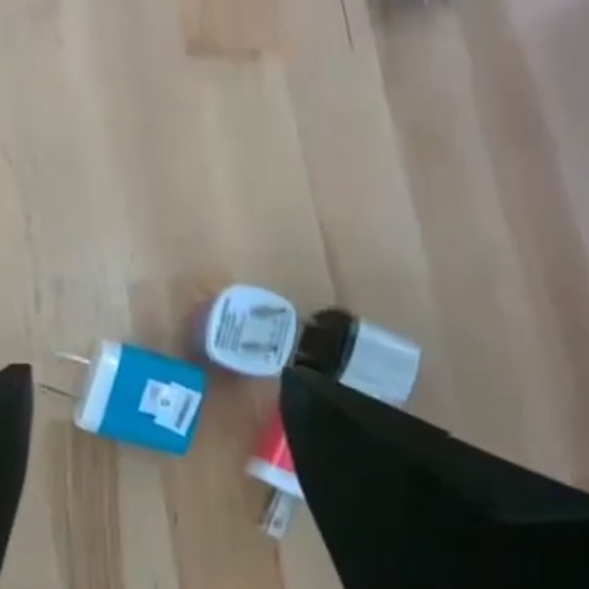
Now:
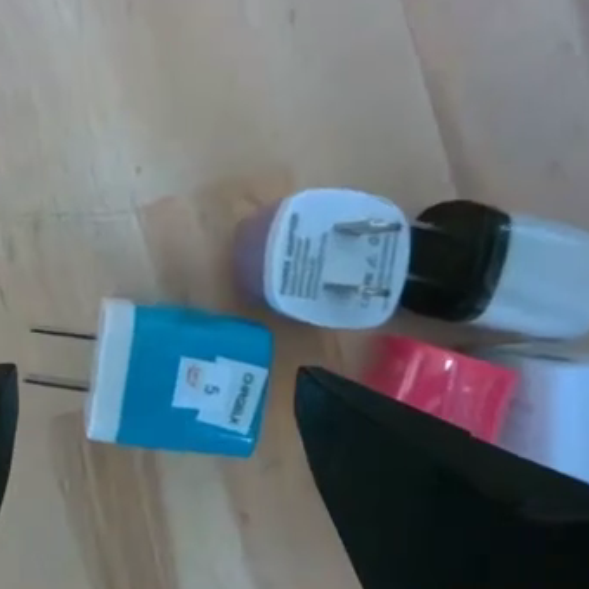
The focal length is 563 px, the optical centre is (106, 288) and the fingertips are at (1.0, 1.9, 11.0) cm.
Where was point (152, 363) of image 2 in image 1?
[129, 381]
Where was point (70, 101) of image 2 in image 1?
[92, 208]
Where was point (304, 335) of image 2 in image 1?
[226, 376]
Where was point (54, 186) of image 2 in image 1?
[73, 261]
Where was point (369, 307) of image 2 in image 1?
[269, 361]
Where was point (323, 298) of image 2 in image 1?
[240, 352]
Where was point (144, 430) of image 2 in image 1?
[118, 425]
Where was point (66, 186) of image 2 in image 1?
[81, 263]
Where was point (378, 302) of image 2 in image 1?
[275, 358]
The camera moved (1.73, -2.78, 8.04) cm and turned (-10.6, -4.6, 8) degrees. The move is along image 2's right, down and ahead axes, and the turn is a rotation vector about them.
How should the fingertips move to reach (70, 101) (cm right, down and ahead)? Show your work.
Same point in image 1: (92, 208)
Lens distortion: small
With the camera's turn undone = (92, 208) rotated by (10.6, 4.6, -8) degrees = (119, 97)
Parallax in x = 119 - 70 = 49 px
Pixels from centre = 119 - 106 = 13 px
Depth = (focal length · move right - pixels from centre · move ahead) / parallax = (563 · 1.73 - 13 · 8.04) / 49 = (973.99 - 104.52) / 49 = 869.47 / 49 = 17.7 cm
Right of the camera = (x - centre x) · depth / focal length = (70 - 106) · 17.7 / 563 = -1.1 cm
Down from the camera = (y - centre y) · depth / focal length = (101 - 288) · 17.7 / 563 = -5.9 cm
Offset = (right, down, depth) - fingertips = (-1.1, -5.9, 17.7) - (1.0, 1.9, 11.0) = (-2.1, -7.8, 6.7) cm
Between the fingers? no
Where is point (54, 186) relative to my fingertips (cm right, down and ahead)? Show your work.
Same point in image 1: (73, 261)
Lens distortion: small
With the camera's turn undone = (73, 261) rotated by (10.6, 4.6, -8) degrees = (107, 157)
Parallax in x = 107 - 54 = 53 px
Pixels from centre = 107 - 106 = 1 px
Depth = (focal length · move right - pixels from centre · move ahead) / parallax = (563 · 1.73 - 1 · 8.04) / 53 = (973.99 - 8.04) / 53 = 965.95 / 53 = 18.2 cm
Right of the camera = (x - centre x) · depth / focal length = (54 - 106) · 18.2 / 563 = -1.7 cm
Down from the camera = (y - centre y) · depth / focal length = (186 - 288) · 18.2 / 563 = -3.3 cm
Offset = (right, down, depth) - fingertips = (-1.7, -3.3, 18.2) - (1.0, 1.9, 11.0) = (-2.7, -5.2, 7.2) cm
Between the fingers? no
